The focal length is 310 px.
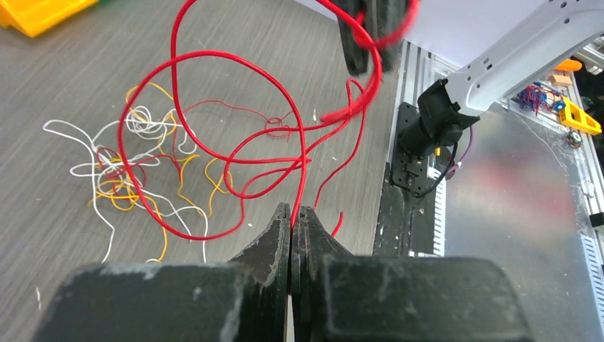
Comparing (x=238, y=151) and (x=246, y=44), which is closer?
(x=238, y=151)

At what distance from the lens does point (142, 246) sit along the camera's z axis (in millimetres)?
376

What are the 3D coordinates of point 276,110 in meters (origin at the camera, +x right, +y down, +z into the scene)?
(-0.045, -0.105, 0.532)

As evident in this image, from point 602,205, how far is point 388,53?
0.922 metres

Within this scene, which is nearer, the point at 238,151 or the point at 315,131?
the point at 238,151

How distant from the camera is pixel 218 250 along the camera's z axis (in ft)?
1.323

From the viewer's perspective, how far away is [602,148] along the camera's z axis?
0.838m

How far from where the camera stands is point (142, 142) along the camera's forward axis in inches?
16.99

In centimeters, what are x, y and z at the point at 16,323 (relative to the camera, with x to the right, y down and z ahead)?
(-28.9, 15.4, 31.0)

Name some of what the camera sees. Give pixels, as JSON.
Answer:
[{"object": "thin red cable", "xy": [304, 157]}]

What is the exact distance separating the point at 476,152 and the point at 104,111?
692mm

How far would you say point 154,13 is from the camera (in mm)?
537

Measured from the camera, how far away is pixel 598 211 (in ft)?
2.288

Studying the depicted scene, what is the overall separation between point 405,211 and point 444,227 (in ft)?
0.260

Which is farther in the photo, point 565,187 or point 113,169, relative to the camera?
point 565,187

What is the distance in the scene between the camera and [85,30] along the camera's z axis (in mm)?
479

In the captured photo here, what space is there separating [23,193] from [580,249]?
951mm

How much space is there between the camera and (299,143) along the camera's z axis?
1.700 feet
